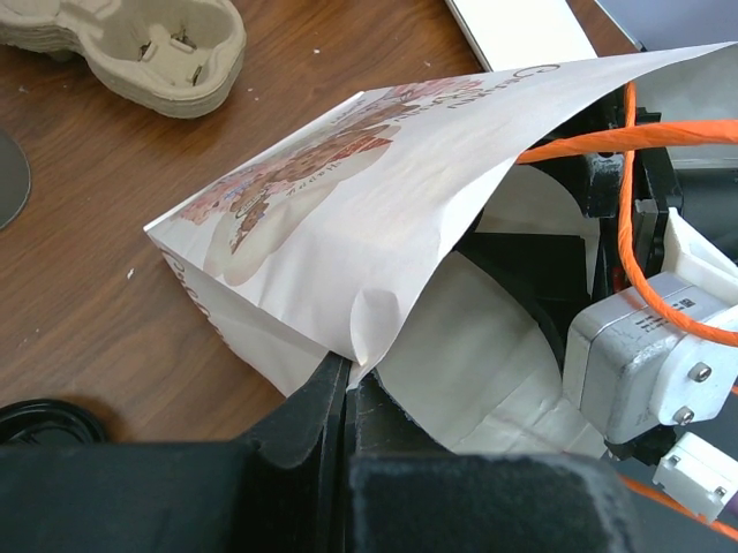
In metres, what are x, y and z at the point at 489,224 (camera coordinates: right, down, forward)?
(0.071, -0.035, 0.284)

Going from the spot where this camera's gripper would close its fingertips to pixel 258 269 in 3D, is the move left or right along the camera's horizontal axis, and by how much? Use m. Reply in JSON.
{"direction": "left", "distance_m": 0.033}

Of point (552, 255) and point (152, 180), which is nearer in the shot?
point (552, 255)

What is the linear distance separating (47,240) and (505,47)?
472 mm

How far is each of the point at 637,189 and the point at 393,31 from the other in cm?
39.4

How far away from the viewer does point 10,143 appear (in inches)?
13.01

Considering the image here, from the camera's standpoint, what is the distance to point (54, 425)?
302 mm

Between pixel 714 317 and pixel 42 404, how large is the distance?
1.202 ft

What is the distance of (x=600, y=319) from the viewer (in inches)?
5.21

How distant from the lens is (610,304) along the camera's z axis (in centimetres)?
13.6

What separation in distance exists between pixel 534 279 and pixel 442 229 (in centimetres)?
15.0

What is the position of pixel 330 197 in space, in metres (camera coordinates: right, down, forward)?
(-0.015, -0.027, 0.149)

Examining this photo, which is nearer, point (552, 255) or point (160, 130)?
point (552, 255)

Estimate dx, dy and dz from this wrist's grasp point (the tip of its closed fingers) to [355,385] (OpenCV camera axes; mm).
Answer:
(3, 1, -41)

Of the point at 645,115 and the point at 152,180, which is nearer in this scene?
the point at 645,115

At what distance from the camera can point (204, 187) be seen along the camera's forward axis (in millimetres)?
384

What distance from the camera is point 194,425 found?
1.129ft

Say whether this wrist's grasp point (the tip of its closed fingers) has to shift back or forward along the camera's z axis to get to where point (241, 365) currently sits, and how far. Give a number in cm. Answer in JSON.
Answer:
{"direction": "forward", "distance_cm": 21.5}

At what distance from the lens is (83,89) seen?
1.218 feet

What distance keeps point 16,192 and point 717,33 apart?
0.801 metres

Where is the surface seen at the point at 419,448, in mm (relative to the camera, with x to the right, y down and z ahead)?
(7, 27, 73)

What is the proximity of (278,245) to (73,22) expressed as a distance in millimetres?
305

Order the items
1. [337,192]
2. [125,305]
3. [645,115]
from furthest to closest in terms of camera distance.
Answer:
[125,305] → [645,115] → [337,192]

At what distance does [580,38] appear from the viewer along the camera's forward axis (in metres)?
0.519

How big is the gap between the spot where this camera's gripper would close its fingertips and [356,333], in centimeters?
3.5

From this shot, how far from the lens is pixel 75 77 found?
0.371 metres

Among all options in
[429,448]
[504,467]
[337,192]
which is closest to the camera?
[504,467]
